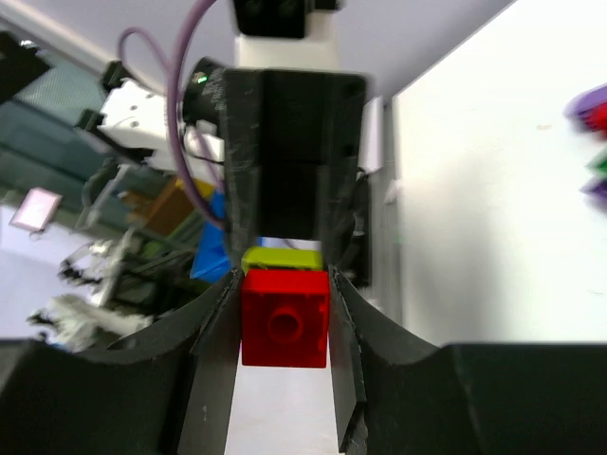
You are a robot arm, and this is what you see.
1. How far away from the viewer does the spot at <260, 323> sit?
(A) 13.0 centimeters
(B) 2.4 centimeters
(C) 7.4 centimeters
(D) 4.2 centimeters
A
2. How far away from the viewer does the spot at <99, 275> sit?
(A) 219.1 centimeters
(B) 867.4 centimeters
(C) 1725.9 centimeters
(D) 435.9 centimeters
A
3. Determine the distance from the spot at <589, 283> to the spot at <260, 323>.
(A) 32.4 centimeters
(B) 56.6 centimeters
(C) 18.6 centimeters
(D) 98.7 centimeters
A
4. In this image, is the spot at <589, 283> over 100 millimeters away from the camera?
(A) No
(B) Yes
B
